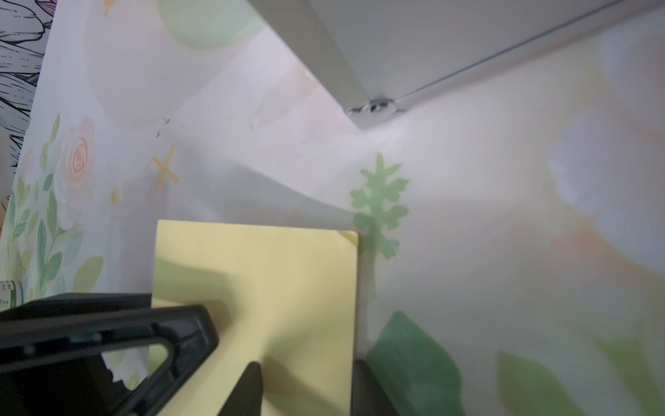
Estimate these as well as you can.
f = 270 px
[request] Find the distance between the spot at pixel (x=435, y=412) and the camera.
[A] 7.7 inches
[B] 3.5 inches
[reply] [B]
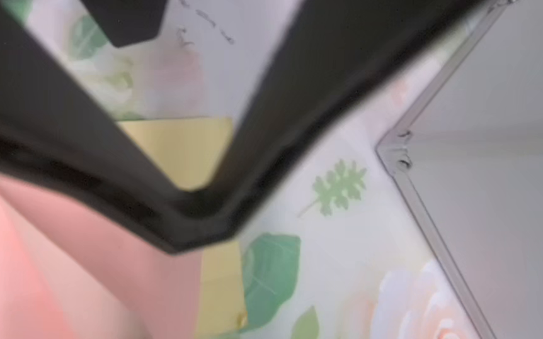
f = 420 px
[request] Find the distance between the spot at pixel (x=521, y=219) and the camera.
[A] 18.1 inches
[B] 8.7 inches
[reply] [B]
